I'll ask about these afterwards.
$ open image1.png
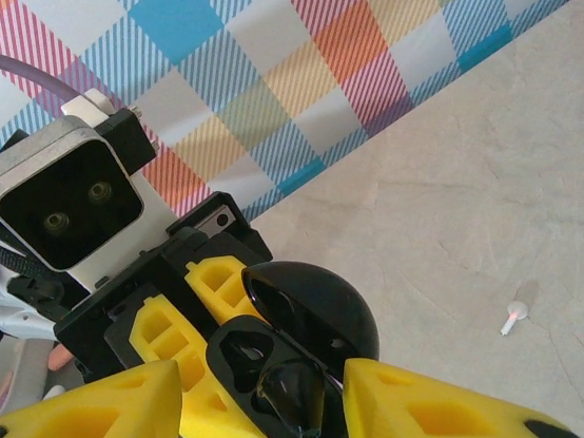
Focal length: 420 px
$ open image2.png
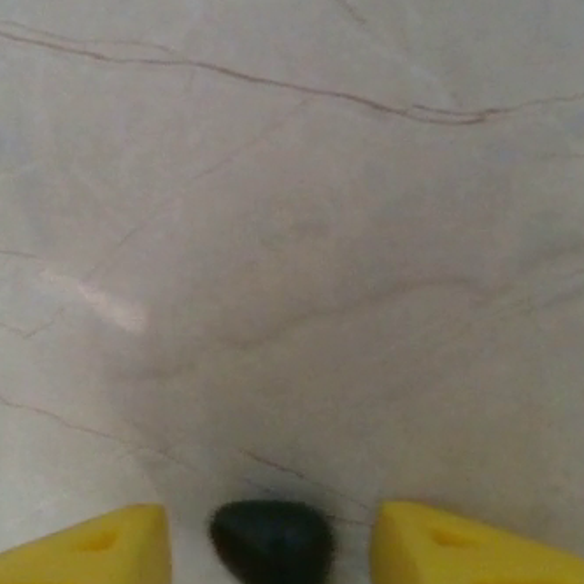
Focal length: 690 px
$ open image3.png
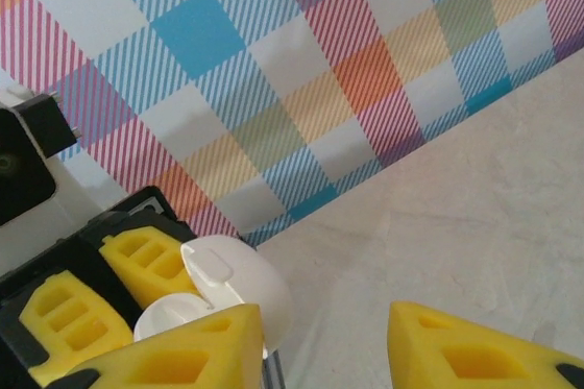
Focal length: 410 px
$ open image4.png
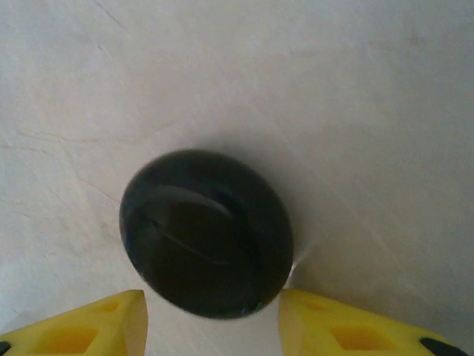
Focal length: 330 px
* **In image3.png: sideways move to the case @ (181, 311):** 41 mm left
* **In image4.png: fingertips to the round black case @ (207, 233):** 29 mm
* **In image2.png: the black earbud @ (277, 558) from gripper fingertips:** 3 mm
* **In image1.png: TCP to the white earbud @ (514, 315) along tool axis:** 223 mm
